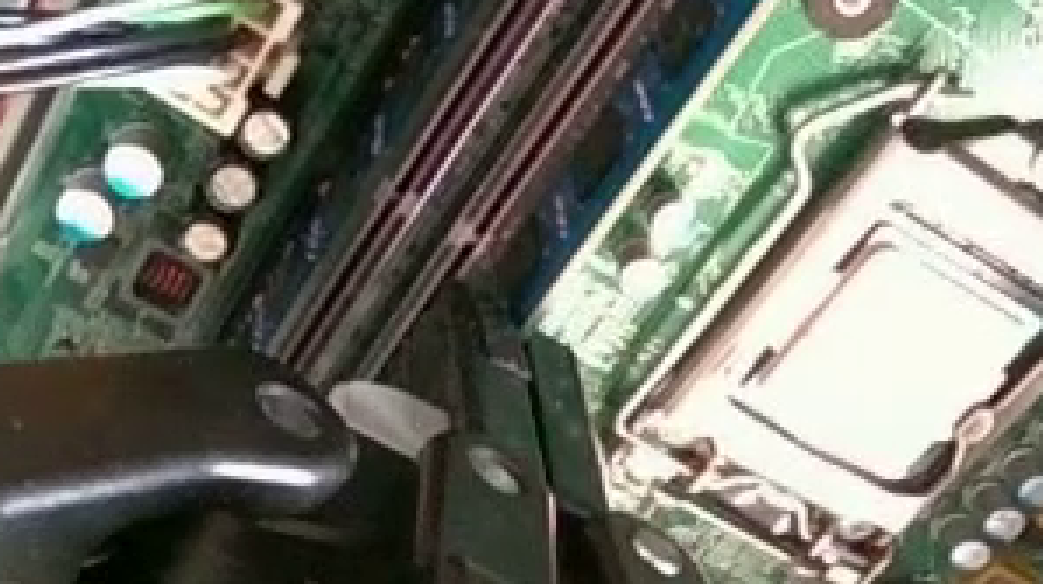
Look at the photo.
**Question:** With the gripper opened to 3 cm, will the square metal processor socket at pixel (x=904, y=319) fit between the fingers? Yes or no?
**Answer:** no

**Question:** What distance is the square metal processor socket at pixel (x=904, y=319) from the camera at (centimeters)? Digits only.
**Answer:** 19.6

